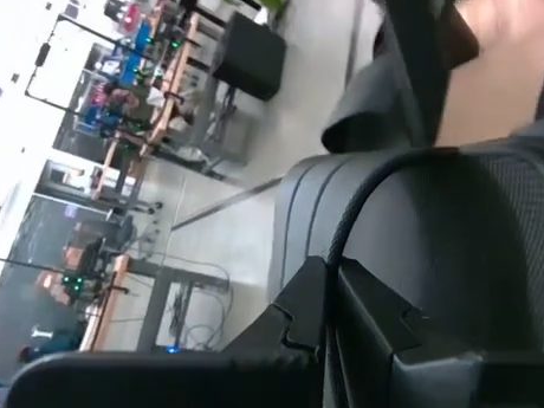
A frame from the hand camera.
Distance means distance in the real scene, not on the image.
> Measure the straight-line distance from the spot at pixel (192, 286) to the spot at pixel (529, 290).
Around 3.33 m
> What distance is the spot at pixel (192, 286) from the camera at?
Around 3.28 m
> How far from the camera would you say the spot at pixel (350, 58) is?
Around 2.56 m
